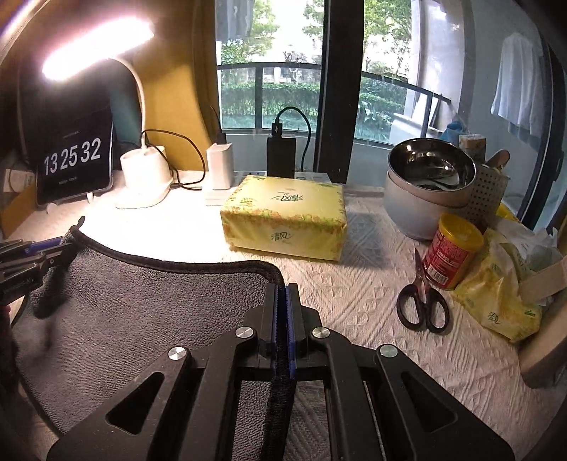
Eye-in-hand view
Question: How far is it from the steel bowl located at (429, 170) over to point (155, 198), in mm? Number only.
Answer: 403

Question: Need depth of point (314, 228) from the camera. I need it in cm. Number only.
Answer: 19.8

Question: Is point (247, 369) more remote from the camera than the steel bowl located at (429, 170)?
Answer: no

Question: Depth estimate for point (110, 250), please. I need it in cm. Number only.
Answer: 20.3

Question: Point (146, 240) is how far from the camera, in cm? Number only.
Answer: 23.7

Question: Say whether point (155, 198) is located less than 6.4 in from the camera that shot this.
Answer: no

